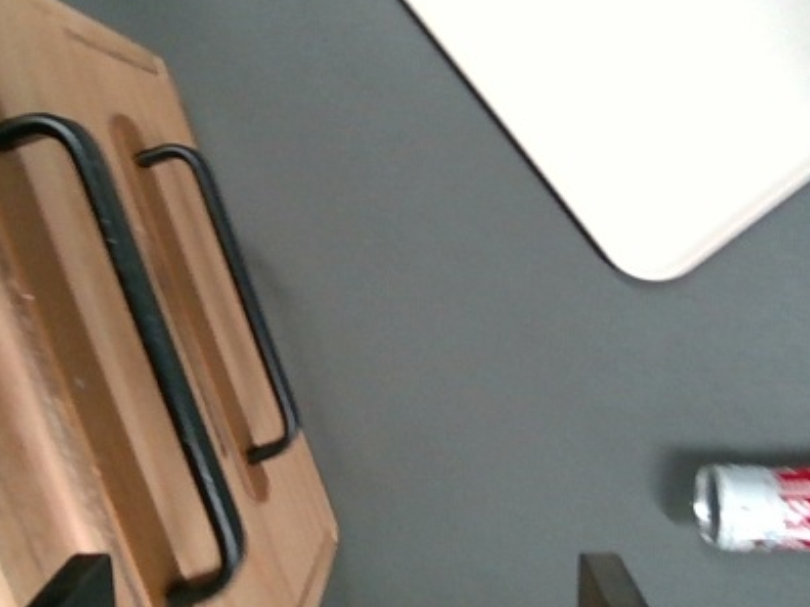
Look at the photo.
Would the jaws have to travel up or down in the wrist-cam image to be aimed directly at the handle @ (7,133)?
up
How far do the fingertips need to slide left or right to match up with the handle @ (7,133)? (in inches) Count right as positive.
-4.2
What's the forward offset of the handle @ (7,133) from the fingertips along the tool axis? (in inches)
3.9
